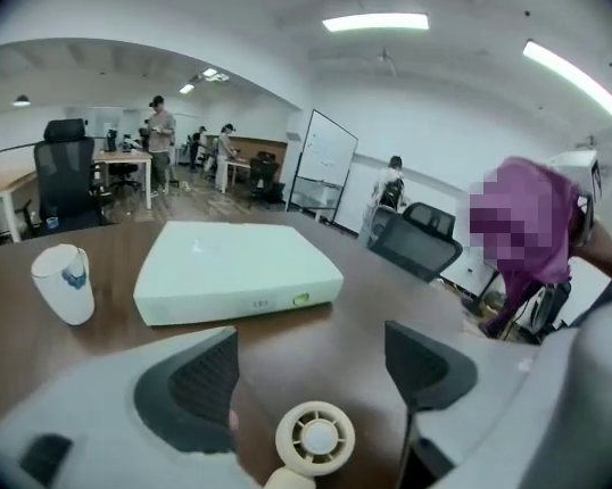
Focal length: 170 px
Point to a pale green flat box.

column 237, row 272

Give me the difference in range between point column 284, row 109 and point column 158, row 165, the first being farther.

3 feet.

